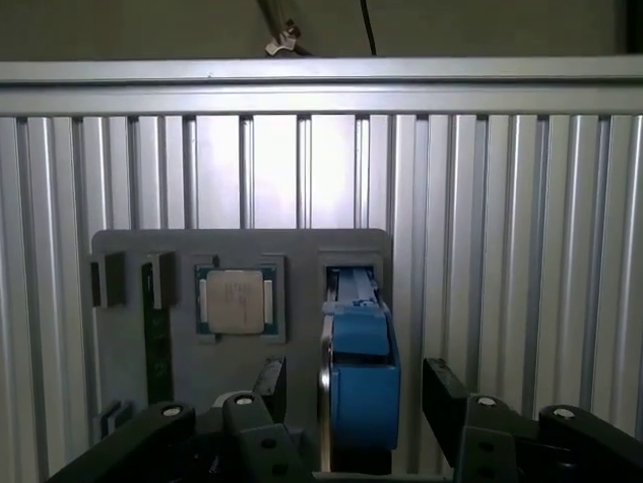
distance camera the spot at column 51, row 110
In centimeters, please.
27.6 cm

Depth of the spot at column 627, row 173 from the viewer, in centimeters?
26.7 cm

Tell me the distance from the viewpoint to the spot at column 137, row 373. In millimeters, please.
284 mm

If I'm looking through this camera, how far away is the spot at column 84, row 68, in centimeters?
27.2 cm

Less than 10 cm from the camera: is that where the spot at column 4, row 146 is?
No

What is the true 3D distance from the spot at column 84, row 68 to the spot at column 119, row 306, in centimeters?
16.5 cm

